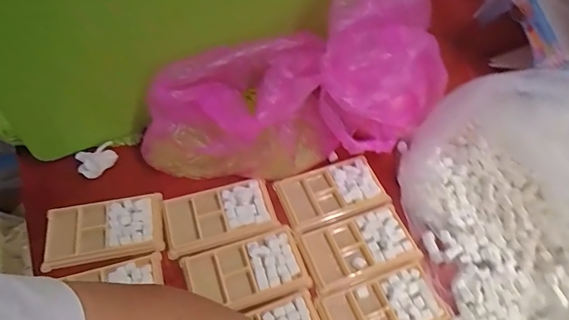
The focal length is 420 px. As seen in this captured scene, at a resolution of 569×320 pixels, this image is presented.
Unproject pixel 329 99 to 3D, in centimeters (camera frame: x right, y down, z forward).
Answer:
(5.8, -7.8, 53.7)

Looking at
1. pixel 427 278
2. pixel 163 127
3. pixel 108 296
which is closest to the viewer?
pixel 108 296

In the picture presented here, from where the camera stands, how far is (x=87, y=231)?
510 millimetres

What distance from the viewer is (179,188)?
1.816ft

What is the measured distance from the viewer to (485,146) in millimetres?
547

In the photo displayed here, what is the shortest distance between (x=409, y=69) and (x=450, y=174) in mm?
152

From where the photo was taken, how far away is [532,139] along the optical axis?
20.54 inches

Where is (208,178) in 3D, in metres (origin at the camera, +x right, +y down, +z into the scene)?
(-0.103, 0.025, 0.569)

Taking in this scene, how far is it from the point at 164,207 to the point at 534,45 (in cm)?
59.0

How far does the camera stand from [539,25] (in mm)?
616

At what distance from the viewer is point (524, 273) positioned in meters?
0.50

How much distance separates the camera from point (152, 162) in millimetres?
569

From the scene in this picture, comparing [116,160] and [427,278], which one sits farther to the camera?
[116,160]

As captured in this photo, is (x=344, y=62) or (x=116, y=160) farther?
(x=116, y=160)

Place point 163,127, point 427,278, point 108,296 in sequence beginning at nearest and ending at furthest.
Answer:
point 108,296 < point 427,278 < point 163,127

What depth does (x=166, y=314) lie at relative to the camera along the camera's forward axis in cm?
33.9

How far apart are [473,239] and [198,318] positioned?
34.6 cm

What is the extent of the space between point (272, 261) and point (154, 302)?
0.18 meters

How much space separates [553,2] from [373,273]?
47.0 centimetres

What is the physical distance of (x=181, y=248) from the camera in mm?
503

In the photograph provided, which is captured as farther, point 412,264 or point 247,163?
point 247,163

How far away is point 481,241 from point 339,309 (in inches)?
7.64

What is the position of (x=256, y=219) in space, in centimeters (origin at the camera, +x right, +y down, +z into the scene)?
(-3.5, 7.5, 52.9)
